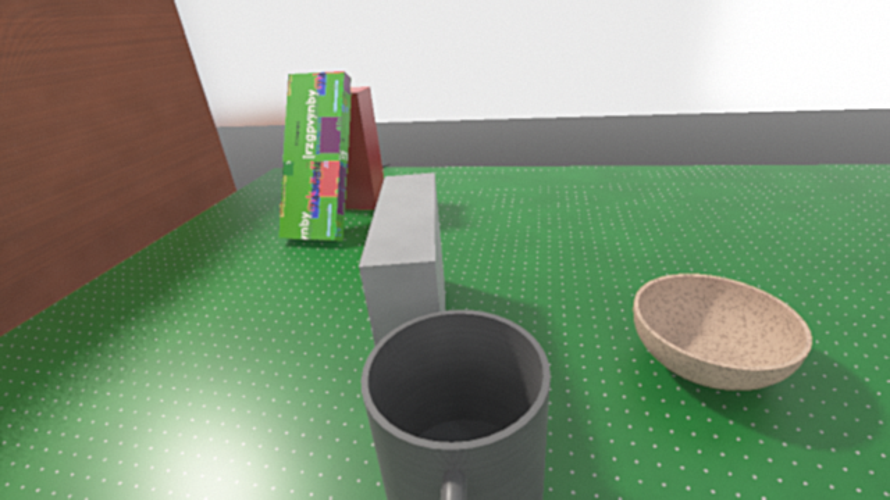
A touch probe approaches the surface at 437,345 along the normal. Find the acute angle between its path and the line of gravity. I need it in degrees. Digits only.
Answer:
90
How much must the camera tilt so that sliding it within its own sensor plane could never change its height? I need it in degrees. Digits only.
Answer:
61
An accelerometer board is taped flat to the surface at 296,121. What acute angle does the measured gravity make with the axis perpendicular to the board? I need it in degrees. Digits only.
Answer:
59
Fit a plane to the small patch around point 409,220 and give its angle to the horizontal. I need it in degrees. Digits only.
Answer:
0
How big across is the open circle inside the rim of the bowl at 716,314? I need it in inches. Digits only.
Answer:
4.0
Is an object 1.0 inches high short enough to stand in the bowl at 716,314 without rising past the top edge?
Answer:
yep
